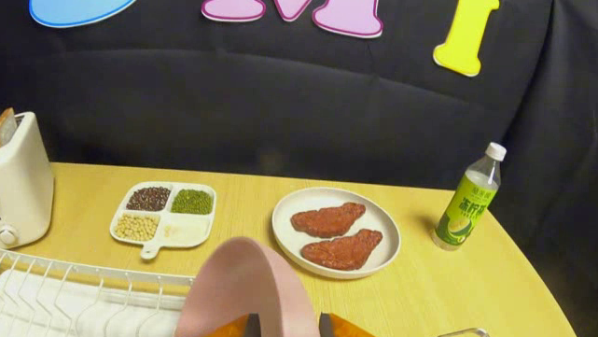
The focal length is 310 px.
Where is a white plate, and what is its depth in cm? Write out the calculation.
Position in the image: (316, 197)
Edges: (274, 233), (398, 233)
Size in the image = 398 − 274 = 124 px
Actual size ≈ 18.8 cm
Depth = focal length × actual size ÷ size in the image = 310 × 18.8 ÷ 124 = 47.0 cm
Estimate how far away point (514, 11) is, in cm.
48.2
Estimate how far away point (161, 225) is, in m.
0.39
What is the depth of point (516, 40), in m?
0.54
